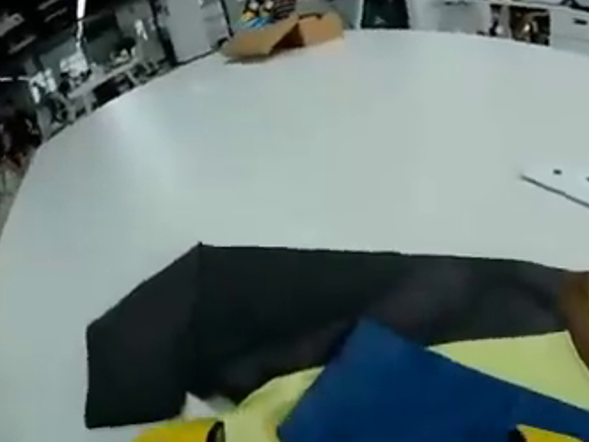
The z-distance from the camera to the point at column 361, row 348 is 19.3 cm.
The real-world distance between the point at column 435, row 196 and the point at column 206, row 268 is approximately 19.8 cm.
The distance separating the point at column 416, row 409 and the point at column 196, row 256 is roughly 22.1 cm.
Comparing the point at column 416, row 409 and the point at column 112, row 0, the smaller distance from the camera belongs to the point at column 416, row 409.
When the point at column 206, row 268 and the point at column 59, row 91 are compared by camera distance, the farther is the point at column 59, row 91.
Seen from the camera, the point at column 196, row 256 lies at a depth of 31.4 cm.
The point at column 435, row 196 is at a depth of 29.7 cm.
